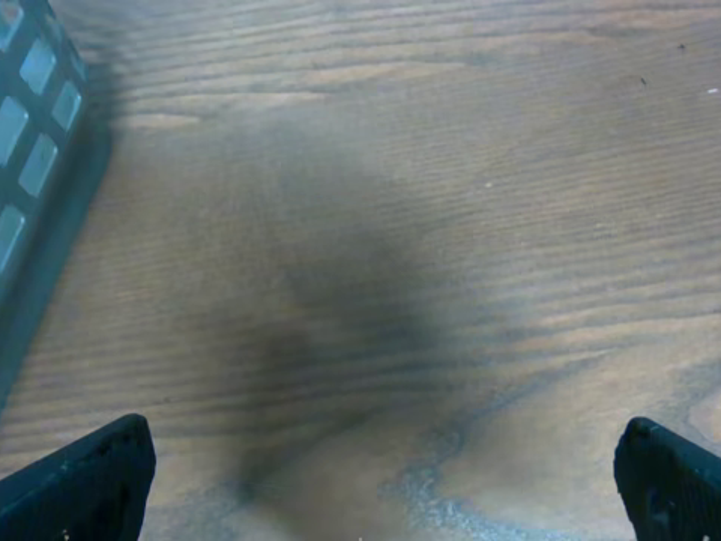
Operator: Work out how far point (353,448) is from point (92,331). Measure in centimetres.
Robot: Approx. 13.7 cm
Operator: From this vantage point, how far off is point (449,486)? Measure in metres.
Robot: Approx. 0.197 m
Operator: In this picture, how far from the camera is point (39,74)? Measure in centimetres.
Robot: Approx. 20.8 cm
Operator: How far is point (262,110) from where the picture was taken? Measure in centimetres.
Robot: Approx. 28.5 cm
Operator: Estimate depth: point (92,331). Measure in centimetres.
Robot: Approx. 23.7 cm
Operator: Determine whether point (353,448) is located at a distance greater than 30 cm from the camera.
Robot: No
